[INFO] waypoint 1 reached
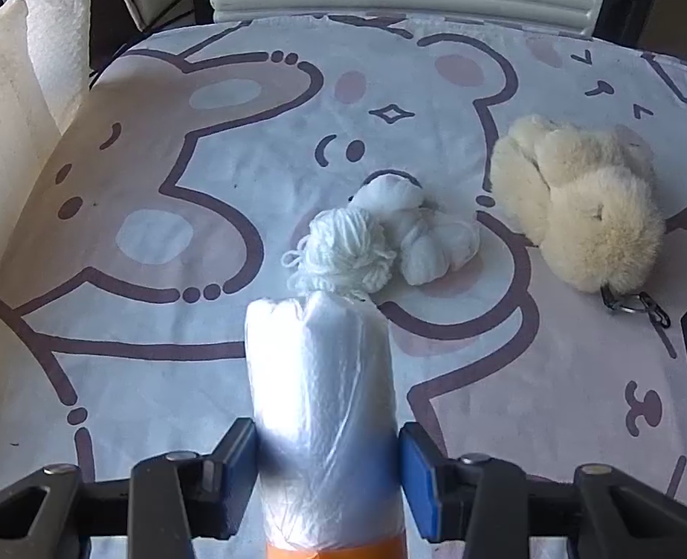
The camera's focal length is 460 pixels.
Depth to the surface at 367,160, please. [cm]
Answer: 33.9 centimetres
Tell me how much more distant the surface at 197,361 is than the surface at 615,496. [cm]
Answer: 19.3 centimetres
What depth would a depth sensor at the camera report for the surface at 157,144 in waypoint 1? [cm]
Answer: 37.7 centimetres
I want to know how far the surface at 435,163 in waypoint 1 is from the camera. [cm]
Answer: 33.7 centimetres
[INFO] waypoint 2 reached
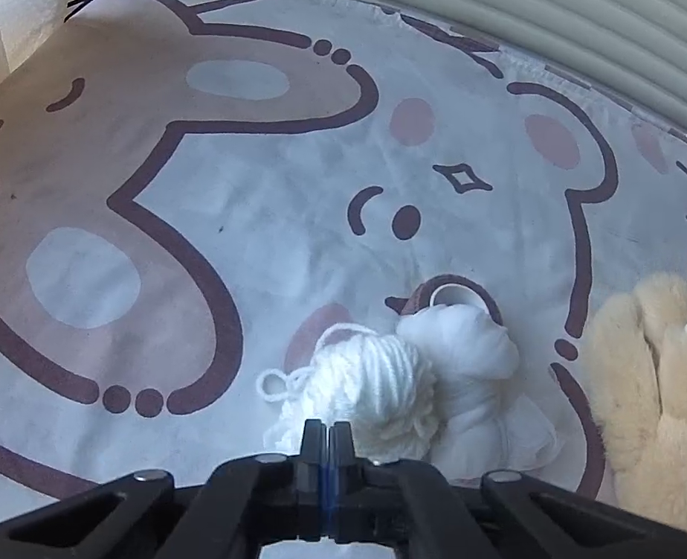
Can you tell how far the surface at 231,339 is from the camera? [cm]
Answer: 17.9 centimetres
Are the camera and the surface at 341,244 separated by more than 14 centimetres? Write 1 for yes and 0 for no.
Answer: 1
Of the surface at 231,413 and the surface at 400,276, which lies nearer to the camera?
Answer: the surface at 231,413
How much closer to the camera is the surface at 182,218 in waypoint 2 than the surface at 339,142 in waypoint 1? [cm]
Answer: 14.9 centimetres
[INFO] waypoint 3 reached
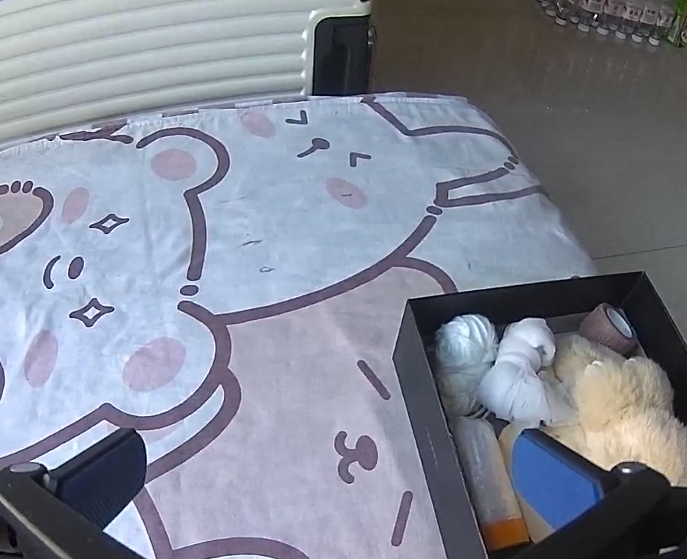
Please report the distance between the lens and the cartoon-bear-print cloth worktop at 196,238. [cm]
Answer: 42.6 centimetres
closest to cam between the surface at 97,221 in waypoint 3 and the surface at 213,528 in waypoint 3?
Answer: the surface at 213,528 in waypoint 3
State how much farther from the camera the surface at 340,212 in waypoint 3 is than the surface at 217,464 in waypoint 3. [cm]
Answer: 14.2 centimetres
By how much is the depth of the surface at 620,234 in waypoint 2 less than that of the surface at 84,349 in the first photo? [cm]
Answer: 5.0 centimetres
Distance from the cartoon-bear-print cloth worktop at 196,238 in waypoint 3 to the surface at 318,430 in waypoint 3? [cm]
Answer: 20.4 centimetres
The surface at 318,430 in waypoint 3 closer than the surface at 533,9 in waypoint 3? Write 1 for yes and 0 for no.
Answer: 1
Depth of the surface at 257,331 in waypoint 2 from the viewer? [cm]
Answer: 18.3 centimetres
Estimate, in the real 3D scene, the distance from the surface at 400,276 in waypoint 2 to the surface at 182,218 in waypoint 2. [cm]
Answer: 10.1 centimetres
